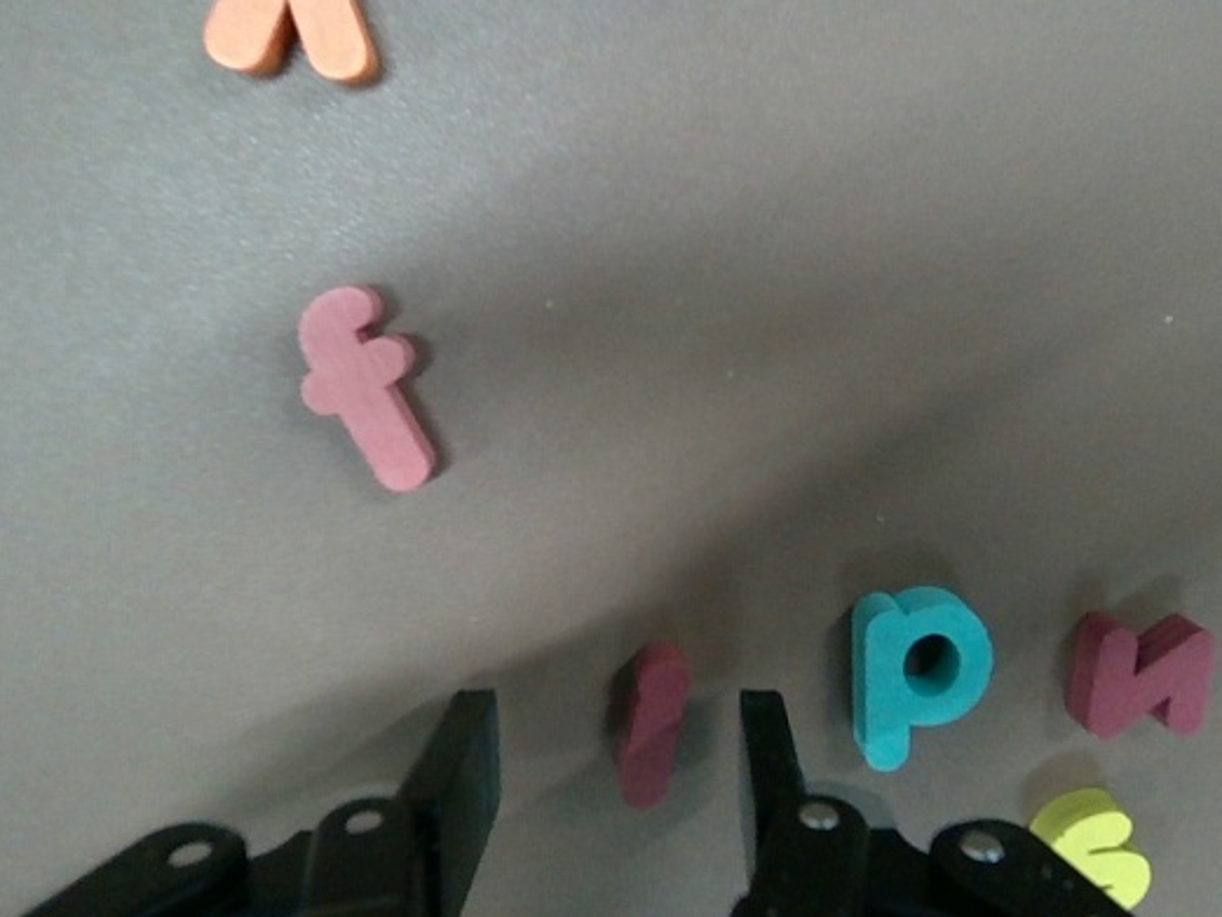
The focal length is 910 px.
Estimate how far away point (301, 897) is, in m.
0.096
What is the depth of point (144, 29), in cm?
13.4
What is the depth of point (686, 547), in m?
0.159
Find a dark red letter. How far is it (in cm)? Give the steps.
Pixel: (1138, 674)
Opposite edges: (1068, 674), (1211, 678)
Size in the image = √((1211 − 1068)² + (678 − 674)²) = 143 px
Real size ≈ 2.7 cm
Distance from the camera = focal length × real size ÷ size in the image = 910 × 2.7 ÷ 143 = 17.2 cm
